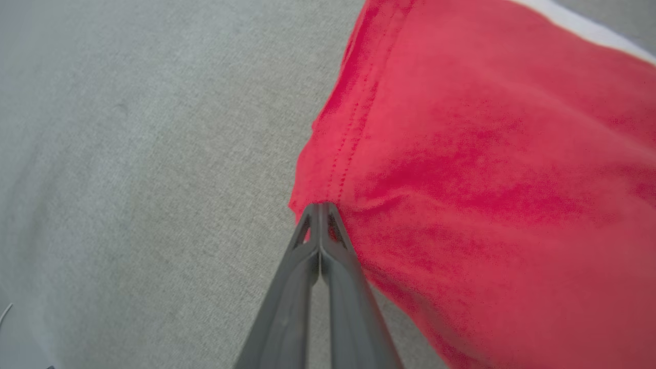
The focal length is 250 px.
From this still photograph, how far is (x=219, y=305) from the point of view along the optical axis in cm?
13.8

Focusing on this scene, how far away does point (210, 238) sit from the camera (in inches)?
5.93

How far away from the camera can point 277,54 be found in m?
0.19

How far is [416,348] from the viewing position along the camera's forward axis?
11.0 centimetres

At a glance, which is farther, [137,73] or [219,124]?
[137,73]

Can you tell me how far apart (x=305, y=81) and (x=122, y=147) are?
0.491ft

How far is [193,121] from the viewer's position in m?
0.18

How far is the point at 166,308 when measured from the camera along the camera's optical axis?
0.475 feet

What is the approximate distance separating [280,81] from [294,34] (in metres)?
0.04

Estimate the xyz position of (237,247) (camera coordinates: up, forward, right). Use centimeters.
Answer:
(-3.7, 14.5, -5.4)

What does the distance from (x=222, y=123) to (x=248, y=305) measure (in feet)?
0.40

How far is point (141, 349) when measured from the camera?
0.14 meters

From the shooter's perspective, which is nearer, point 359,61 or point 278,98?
point 359,61

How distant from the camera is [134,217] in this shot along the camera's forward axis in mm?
169

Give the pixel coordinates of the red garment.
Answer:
(487, 153)

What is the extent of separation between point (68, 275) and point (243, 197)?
154mm

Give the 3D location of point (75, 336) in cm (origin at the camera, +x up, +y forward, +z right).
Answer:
(-10.5, 15.6, -17.6)

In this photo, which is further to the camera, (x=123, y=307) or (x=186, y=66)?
(x=186, y=66)
